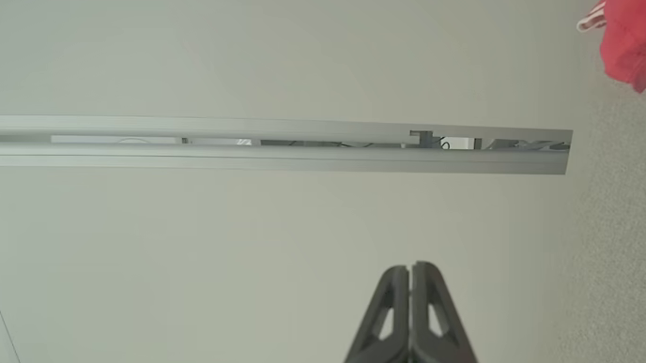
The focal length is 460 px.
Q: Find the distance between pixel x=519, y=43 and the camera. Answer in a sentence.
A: The distance from the camera to pixel x=519, y=43 is 63.9 cm.
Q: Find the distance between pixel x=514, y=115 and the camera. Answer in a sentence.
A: The distance from the camera to pixel x=514, y=115 is 66.4 cm.
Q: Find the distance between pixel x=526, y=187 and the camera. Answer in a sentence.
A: The distance from the camera to pixel x=526, y=187 is 68.4 cm.
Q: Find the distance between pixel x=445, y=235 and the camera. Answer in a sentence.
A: The distance from the camera to pixel x=445, y=235 is 72.3 cm.
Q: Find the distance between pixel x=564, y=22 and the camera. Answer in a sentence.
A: The distance from the camera to pixel x=564, y=22 is 61.9 cm.
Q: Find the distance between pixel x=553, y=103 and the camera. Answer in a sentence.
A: The distance from the camera to pixel x=553, y=103 is 64.7 cm.
